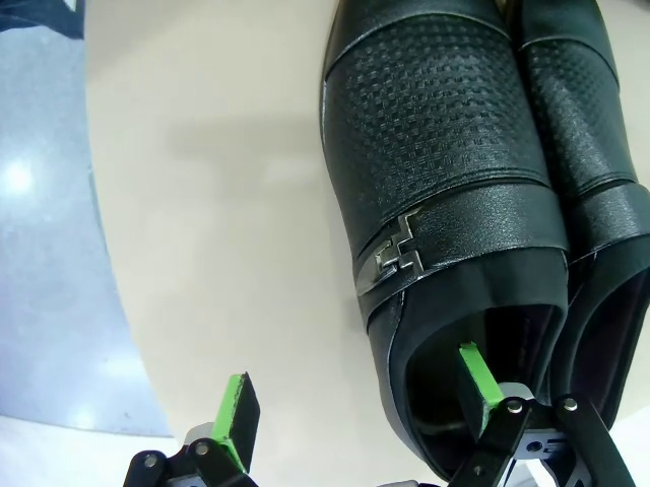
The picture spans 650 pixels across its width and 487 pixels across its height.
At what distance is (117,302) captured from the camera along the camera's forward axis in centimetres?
111.0

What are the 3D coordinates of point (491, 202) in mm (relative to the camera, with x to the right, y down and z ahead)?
(51, -20, 108)

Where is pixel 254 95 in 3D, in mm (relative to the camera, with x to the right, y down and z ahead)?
(-38, -82, 164)

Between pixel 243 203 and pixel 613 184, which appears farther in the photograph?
pixel 243 203

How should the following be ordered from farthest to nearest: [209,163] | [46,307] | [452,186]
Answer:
1. [46,307]
2. [209,163]
3. [452,186]

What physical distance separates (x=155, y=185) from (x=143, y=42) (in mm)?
78

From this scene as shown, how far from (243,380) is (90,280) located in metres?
1.241

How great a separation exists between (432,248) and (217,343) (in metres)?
0.148

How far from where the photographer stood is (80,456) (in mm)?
1307

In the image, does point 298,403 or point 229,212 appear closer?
point 229,212

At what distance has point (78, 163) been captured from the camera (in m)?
0.941

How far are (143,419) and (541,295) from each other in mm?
1599

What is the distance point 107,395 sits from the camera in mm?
1246

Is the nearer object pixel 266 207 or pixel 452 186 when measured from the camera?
pixel 452 186

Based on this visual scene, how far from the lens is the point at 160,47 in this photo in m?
0.149

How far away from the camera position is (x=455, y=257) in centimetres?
10.9

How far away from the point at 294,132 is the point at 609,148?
14.9 cm

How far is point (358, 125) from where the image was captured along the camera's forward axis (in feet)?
0.455

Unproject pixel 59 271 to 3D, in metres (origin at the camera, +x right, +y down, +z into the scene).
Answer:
(-0.969, 0.026, 1.054)

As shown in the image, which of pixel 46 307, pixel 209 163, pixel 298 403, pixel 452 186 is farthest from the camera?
pixel 46 307

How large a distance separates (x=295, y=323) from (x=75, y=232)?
1168 mm

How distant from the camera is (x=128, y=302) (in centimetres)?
19.6

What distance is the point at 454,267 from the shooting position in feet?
0.359
